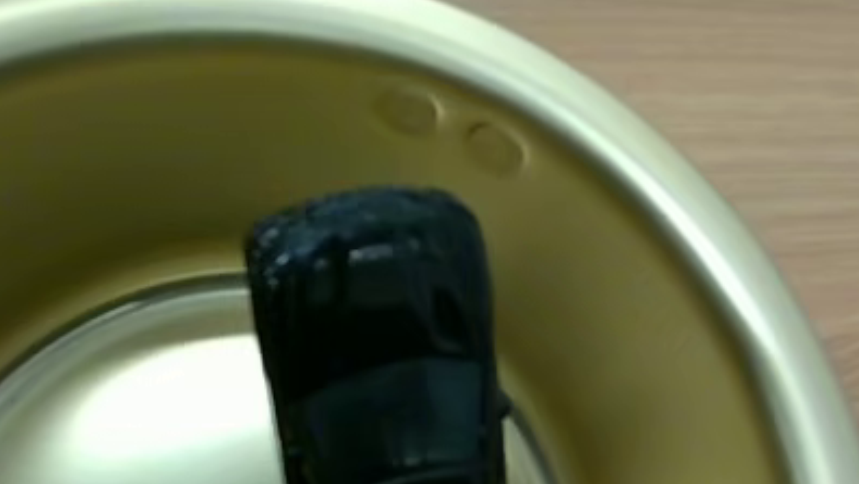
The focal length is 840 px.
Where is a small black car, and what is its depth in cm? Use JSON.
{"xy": [382, 409], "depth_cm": 9.7}
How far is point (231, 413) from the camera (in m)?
0.16
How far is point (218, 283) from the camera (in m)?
0.17
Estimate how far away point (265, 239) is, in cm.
9.6
